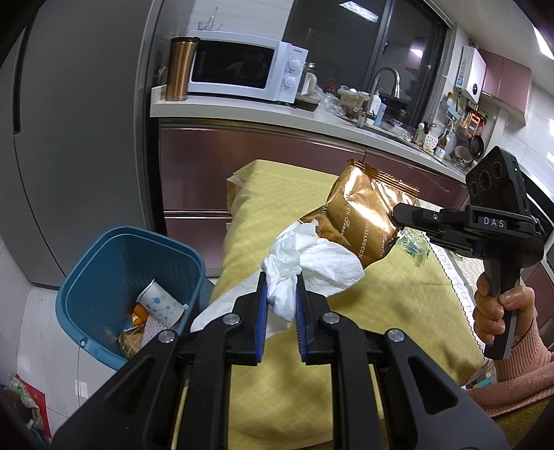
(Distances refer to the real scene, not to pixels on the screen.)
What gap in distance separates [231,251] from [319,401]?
0.175m

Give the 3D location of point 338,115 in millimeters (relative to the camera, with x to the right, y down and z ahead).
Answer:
(316, -570, 1000)

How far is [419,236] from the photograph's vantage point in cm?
35.4

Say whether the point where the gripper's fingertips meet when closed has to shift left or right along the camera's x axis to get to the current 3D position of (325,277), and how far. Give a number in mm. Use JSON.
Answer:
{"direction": "right", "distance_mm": 27}

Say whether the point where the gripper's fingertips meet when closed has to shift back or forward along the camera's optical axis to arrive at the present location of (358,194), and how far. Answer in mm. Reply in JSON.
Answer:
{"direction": "forward", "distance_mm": 35}

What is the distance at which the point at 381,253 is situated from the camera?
0.160 m

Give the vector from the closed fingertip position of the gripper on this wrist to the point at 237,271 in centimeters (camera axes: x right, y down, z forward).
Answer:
(-4.1, 1.4, 7.7)

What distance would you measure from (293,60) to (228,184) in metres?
0.553

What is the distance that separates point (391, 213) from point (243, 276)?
0.494 ft

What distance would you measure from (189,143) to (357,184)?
1.795 feet

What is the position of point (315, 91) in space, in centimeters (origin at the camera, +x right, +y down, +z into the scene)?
(19.9, -71.7, 98.8)

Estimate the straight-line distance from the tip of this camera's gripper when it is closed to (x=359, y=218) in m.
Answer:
0.081

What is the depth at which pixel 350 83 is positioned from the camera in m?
1.164

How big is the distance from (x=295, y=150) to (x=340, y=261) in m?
0.606

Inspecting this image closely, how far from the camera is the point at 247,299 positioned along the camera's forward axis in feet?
0.306

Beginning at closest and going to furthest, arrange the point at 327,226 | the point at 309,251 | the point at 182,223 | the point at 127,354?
1. the point at 309,251
2. the point at 327,226
3. the point at 127,354
4. the point at 182,223

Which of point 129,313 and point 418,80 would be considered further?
point 418,80

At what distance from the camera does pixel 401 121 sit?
4.954 ft

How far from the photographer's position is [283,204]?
1.057ft

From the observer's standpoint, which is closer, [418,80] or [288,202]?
[288,202]

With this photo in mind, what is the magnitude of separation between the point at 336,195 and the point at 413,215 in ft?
0.244

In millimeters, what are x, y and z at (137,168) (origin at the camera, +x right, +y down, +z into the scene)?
(-377, -145, 466)

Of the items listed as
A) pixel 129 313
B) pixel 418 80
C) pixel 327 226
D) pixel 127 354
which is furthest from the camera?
pixel 418 80

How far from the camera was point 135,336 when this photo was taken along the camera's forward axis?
0.958 feet

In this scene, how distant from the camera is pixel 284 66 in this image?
620 millimetres

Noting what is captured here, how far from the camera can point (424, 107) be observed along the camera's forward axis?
4.595 ft

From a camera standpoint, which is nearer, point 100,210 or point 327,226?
point 327,226
